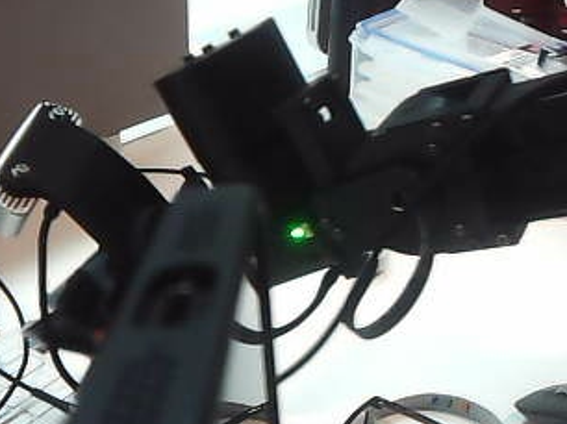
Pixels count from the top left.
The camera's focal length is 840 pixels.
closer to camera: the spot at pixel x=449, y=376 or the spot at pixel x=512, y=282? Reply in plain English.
Of the spot at pixel x=512, y=282 and the spot at pixel x=449, y=376, the one nearer the lens is the spot at pixel x=449, y=376.
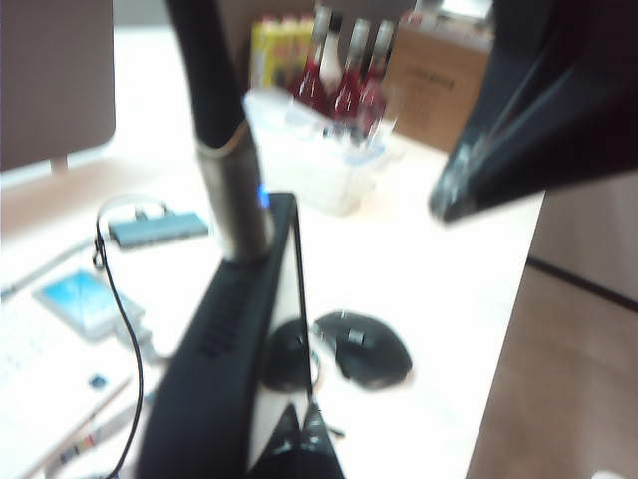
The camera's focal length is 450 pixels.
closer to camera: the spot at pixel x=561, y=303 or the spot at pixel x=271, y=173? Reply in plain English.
Of the spot at pixel x=271, y=173 and the spot at pixel x=561, y=303, the one nearer the lens is the spot at pixel x=271, y=173.
